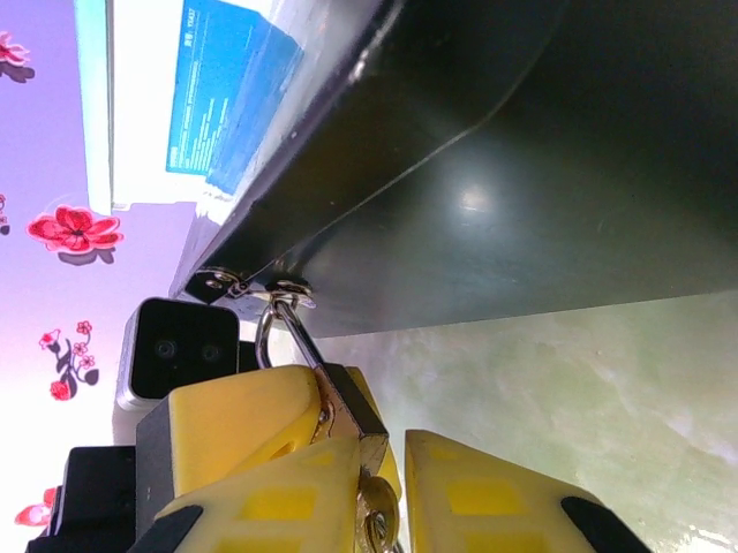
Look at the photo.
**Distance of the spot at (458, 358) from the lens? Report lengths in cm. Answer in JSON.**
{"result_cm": 21.9}

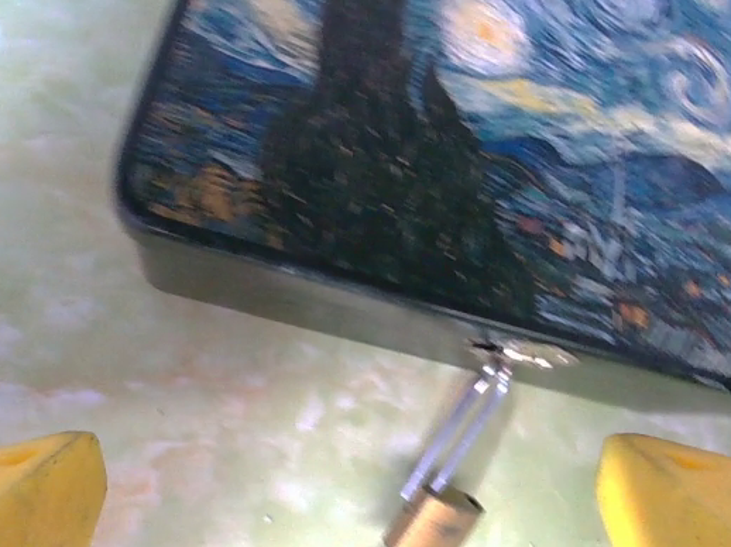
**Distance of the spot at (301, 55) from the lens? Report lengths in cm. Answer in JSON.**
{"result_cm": 14.7}

